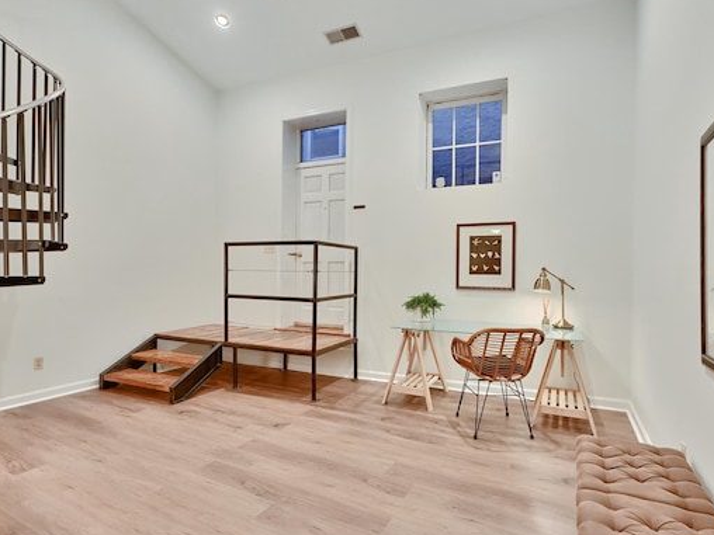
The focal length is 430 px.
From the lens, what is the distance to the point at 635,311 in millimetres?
3439

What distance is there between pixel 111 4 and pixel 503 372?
16.4ft

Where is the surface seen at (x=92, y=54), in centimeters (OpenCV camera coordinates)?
(-254, -204, 408)

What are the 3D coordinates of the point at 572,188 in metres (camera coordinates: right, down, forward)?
(1.86, -0.68, 3.78)

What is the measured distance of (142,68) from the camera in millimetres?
4565

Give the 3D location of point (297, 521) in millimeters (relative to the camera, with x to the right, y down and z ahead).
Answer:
(-279, 1182, 2002)

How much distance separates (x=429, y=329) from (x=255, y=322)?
2.45 meters

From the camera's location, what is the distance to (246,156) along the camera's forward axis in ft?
17.3

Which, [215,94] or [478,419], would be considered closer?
[478,419]

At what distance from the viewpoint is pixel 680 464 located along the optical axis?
178cm

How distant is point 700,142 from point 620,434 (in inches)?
84.9

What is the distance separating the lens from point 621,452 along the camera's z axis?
190 centimetres

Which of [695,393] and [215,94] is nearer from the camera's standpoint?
[695,393]

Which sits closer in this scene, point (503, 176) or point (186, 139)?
point (503, 176)

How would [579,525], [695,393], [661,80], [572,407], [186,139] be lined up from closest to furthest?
[579,525] → [695,393] → [661,80] → [572,407] → [186,139]

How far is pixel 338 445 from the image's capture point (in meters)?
2.88

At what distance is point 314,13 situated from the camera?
4140 millimetres

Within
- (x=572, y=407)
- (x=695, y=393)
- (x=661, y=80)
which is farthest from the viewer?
(x=572, y=407)

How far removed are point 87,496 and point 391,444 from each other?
1.76 meters

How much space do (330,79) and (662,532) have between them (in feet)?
15.2

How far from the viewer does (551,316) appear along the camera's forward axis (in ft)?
12.5

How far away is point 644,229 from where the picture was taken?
3.13m

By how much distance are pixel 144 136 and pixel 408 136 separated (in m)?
2.81
